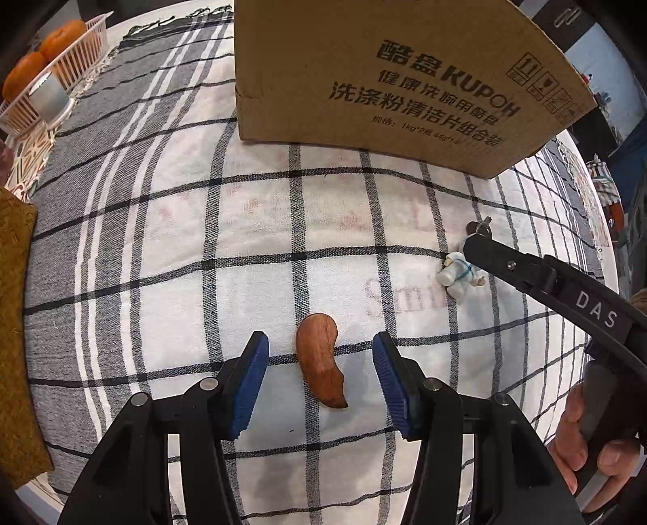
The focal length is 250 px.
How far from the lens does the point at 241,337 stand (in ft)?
0.42

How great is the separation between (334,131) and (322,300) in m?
0.11

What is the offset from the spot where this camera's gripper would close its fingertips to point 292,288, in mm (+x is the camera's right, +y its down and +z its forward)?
(-15, -27, 8)

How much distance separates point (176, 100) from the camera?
0.483 ft

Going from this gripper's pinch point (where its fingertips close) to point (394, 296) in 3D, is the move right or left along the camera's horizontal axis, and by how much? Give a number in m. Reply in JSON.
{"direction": "right", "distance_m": 0.046}

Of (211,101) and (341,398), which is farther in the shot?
(211,101)

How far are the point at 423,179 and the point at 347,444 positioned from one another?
0.645 feet

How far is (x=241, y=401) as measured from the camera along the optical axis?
6.9 centimetres

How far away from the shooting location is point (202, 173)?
0.462ft

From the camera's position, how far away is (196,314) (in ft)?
0.41

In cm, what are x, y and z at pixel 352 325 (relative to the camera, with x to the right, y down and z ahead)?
(1.9, 2.9, 14.2)

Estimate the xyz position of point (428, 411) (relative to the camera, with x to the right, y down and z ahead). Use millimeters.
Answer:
(33, 42, 63)

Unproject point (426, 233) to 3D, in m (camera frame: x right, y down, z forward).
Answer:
(0.075, -0.029, 0.164)

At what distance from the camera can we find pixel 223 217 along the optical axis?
13.8cm

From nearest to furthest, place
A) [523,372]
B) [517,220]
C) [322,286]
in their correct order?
[322,286] < [523,372] < [517,220]

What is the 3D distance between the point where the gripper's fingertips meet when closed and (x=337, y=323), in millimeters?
15

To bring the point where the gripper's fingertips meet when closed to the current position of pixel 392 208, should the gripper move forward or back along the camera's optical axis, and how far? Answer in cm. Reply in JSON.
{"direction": "forward", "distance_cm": 3.2}

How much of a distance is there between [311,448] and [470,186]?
241mm

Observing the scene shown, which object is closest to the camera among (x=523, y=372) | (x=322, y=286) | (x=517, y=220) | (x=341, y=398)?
(x=341, y=398)

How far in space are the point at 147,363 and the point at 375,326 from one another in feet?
0.46

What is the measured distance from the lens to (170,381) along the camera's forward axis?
11.4cm

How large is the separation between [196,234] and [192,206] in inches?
0.75

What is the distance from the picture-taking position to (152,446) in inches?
1.72

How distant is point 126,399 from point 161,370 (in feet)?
0.13

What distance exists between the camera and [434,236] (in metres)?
0.17

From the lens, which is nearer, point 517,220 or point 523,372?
point 523,372
